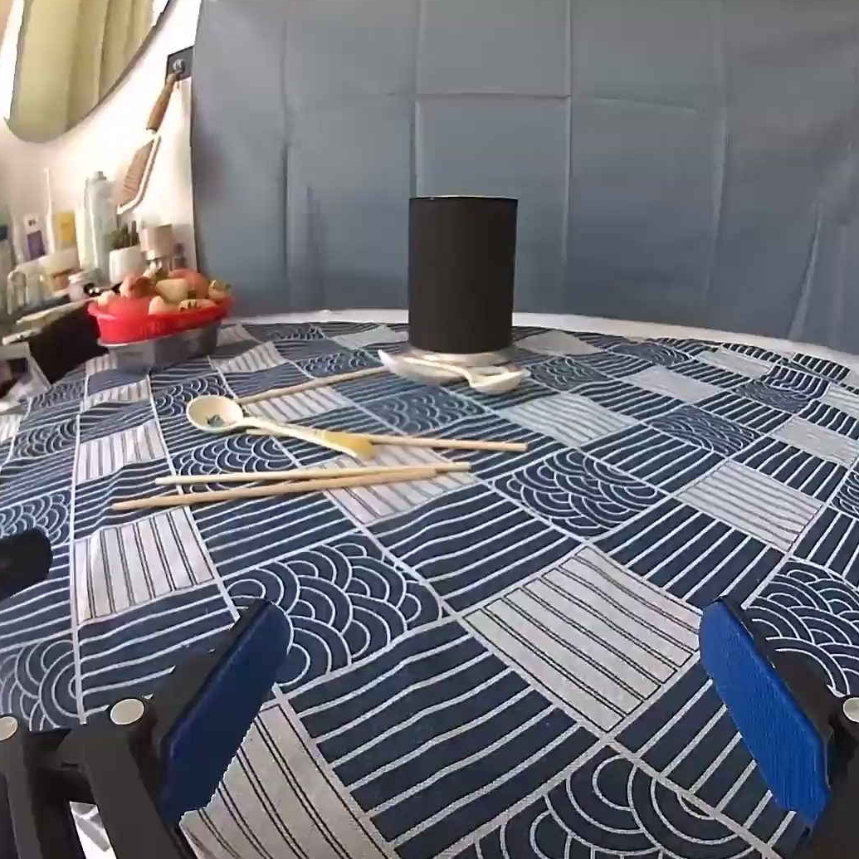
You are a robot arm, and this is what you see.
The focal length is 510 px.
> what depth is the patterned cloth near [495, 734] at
0.142 m.
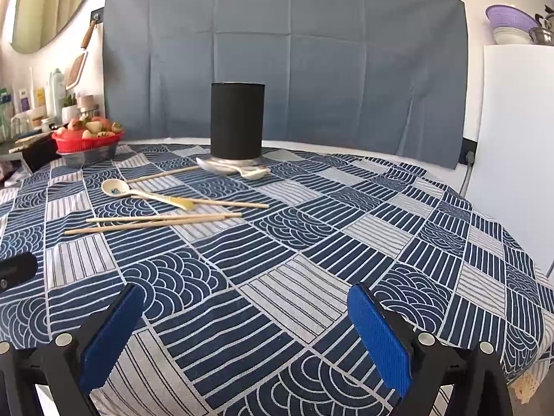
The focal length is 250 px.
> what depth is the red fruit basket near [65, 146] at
0.422 m.
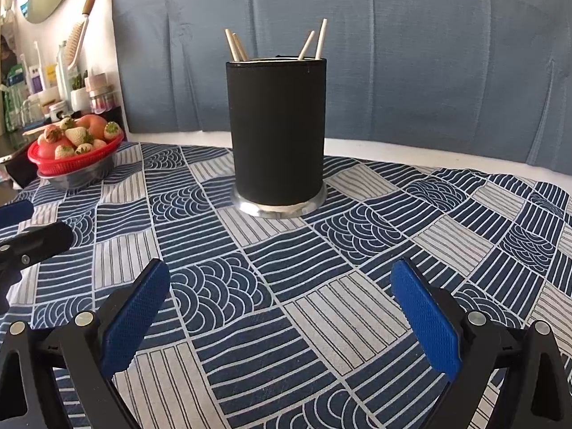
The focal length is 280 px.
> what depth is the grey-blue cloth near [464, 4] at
0.293 m.
